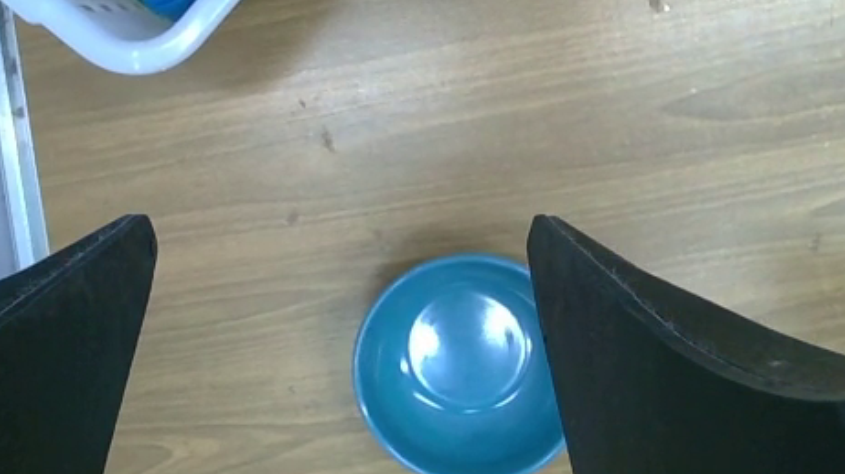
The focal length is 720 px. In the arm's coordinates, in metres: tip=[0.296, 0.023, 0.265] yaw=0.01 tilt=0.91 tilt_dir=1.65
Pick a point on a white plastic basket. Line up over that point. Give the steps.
White plastic basket: at (85, 11)
Going straight down, the gripper lands at: (395, 189)
Gap right in the image ≈ -0.131 m
Gap up in the image ≈ 0.080 m
Image right, in the arm's axes = (cos(yaw), sin(yaw)) = (cos(0.01), sin(0.01)) = (1.000, 0.010)
Image up, in the arm's axes = (-sin(yaw), cos(yaw)) = (-0.010, 1.000)
Move = gap right * image right + gap up * image up = -0.131 * (1.000, 0.010) + 0.080 * (-0.010, 1.000) = (-0.132, 0.079) m
Goal = tip + move = (0.296, 0.023) + (-0.132, 0.079) = (0.164, 0.102) m
Distance to move = sqrt((-0.132)^2 + 0.079^2) = 0.154 m
Lined up before moving (within 0.02 m)? 0.154 >= 0.02, so no
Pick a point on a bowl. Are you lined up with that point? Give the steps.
Bowl: at (450, 377)
Going straight down, the gripper lands at: (395, 189)
Gap right in the image ≈ 0.029 m
Gap up in the image ≈ -0.102 m
Image right, in the arm's axes = (cos(yaw), sin(yaw)) = (cos(0.01), sin(0.01)) = (1.000, 0.010)
Image up, in the arm's axes = (-sin(yaw), cos(yaw)) = (-0.010, 1.000)
Move = gap right * image right + gap up * image up = 0.029 * (1.000, 0.010) + (-0.102) * (-0.010, 1.000) = (0.030, -0.102) m
Goal = tip + move = (0.296, 0.023) + (0.030, -0.102) = (0.326, -0.079) m
Distance to move = sqrt(0.030^2 + (-0.102)^2) = 0.106 m
Lined up (within 0.02 m)? 0.106 >= 0.02, so no
